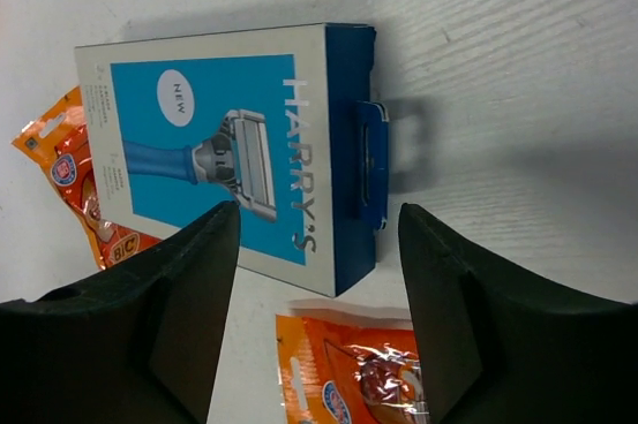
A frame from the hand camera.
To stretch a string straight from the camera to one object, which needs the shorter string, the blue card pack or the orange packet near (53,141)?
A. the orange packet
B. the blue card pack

B.

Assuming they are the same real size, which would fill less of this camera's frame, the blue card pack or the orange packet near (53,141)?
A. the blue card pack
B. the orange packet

B.

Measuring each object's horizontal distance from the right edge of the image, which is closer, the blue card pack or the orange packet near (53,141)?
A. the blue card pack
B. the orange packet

A.

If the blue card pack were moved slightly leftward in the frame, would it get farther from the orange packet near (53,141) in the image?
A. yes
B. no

B.

